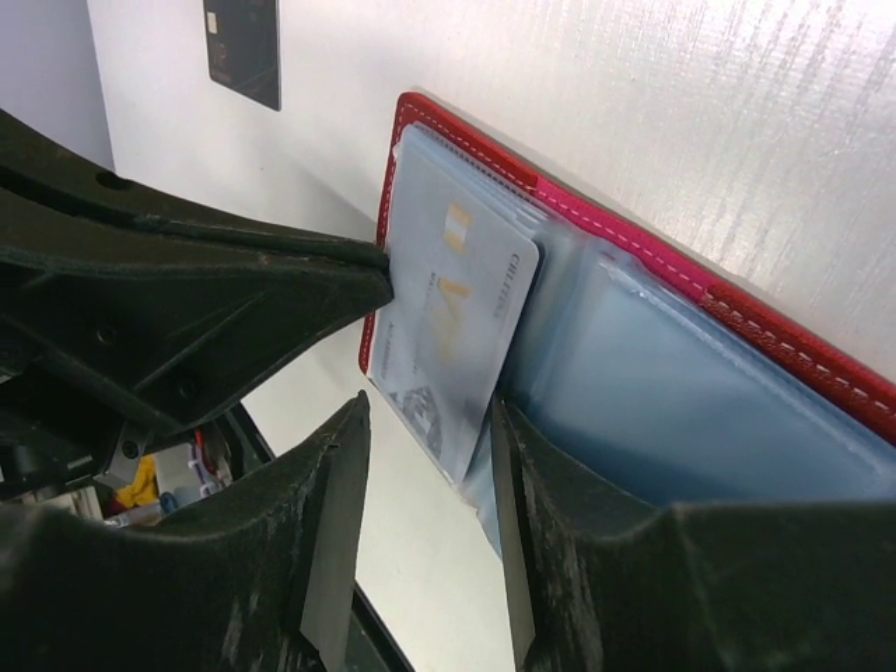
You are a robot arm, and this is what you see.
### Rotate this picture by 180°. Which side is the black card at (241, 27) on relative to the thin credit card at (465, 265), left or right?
right

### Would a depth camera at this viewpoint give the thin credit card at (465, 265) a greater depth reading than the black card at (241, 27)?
no

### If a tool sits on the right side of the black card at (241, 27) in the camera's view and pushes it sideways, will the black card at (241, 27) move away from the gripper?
yes

